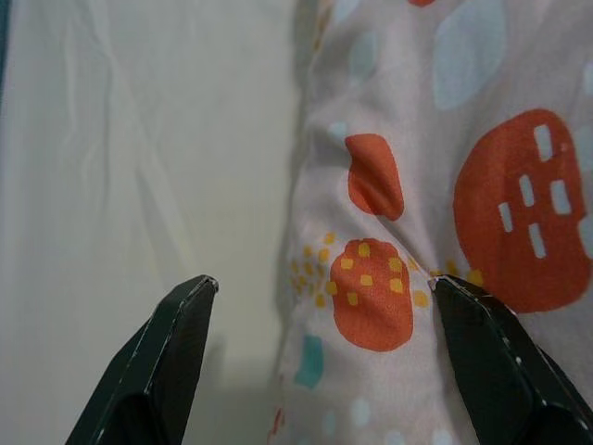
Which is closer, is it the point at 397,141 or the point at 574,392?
the point at 574,392

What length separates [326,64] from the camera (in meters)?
0.14

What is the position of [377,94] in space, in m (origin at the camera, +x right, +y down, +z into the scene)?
(0.025, -0.041, 0.121)

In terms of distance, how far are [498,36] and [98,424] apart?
0.402ft

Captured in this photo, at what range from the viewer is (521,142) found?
9.2 centimetres

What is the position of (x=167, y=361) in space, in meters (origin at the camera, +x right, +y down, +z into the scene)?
(-0.027, 0.028, 0.075)

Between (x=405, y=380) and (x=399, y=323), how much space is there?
0.01m

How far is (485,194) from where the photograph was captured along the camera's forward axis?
9.9cm

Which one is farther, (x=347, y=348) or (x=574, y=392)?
(x=347, y=348)

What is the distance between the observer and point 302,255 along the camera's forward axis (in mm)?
127

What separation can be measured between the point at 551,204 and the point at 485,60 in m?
0.04

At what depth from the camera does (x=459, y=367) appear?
9.3cm

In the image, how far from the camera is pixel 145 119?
0.999ft

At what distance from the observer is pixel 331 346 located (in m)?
0.11

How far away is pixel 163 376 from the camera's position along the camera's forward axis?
0.240ft

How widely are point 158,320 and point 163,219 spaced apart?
7.64 inches

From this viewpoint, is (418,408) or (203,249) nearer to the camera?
(418,408)

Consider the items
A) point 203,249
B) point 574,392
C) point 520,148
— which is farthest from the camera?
point 203,249

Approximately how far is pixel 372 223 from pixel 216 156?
0.562 feet

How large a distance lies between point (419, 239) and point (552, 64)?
0.05m

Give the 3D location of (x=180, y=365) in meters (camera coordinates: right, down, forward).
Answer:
(-0.026, 0.031, 0.082)

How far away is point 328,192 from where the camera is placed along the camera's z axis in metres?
0.13

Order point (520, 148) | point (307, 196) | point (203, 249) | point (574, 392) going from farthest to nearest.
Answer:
point (203, 249) > point (307, 196) > point (520, 148) > point (574, 392)
